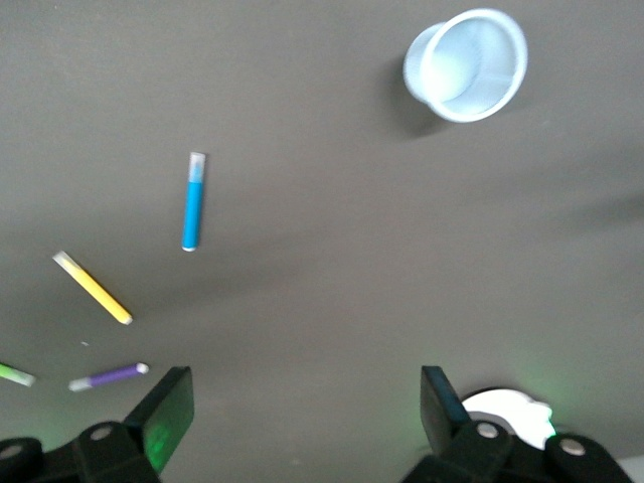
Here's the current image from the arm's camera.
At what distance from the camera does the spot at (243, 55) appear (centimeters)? 41.6 centimeters.
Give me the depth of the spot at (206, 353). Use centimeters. 60.7 centimeters.
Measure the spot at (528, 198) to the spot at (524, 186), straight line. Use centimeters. 1.8 centimeters.
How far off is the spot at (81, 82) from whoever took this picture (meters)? 0.425 meters.
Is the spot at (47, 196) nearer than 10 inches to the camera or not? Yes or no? No.
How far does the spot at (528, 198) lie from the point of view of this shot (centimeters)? 49.7 centimeters.
